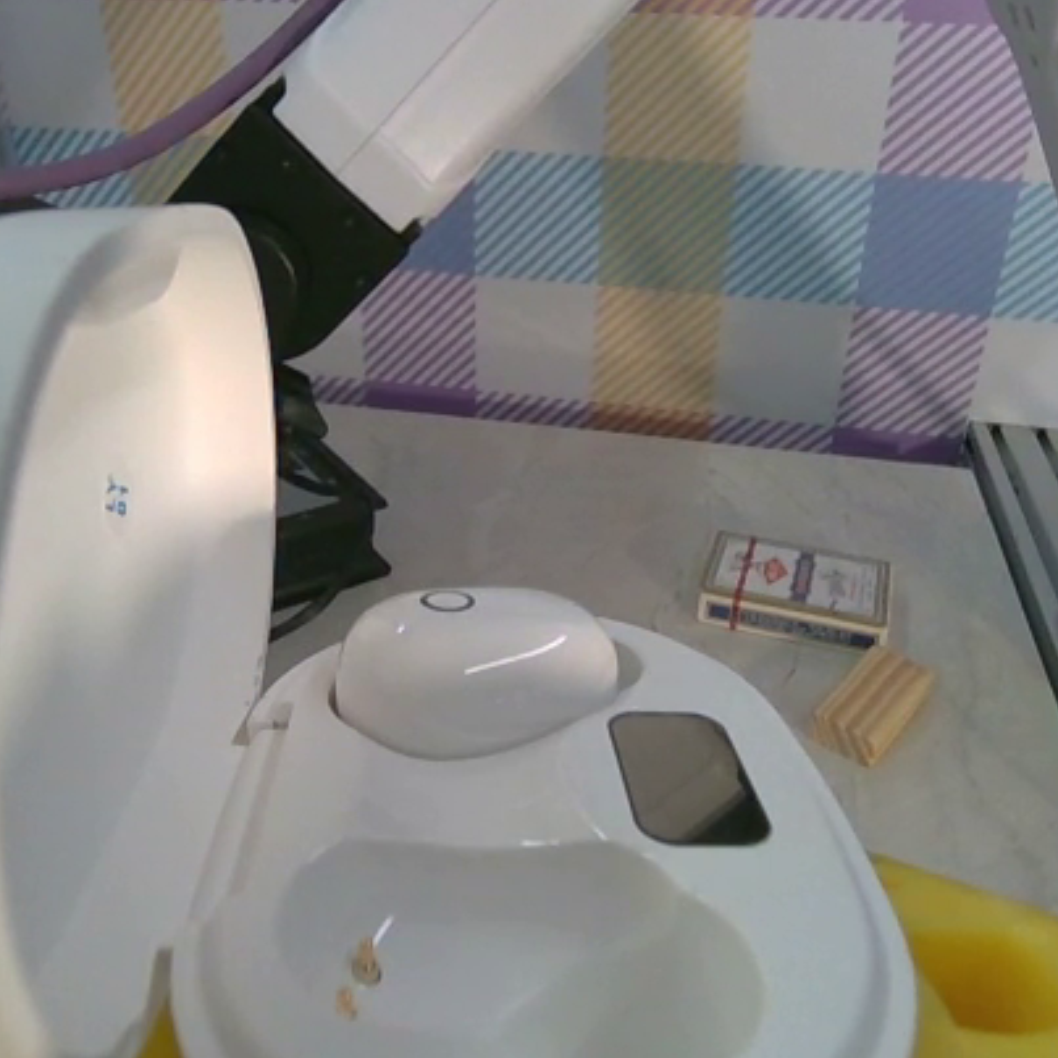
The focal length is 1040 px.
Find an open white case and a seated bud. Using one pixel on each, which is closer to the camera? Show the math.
Open white case: pixel (571, 914), depth ≈ 5.6 cm
Seated bud: pixel (476, 662), depth ≈ 7.9 cm
Compare the depths: 5.6 < 7.9
Closer to the camera: open white case
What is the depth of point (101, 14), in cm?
70.6
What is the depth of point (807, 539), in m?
0.57
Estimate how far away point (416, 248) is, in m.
0.74
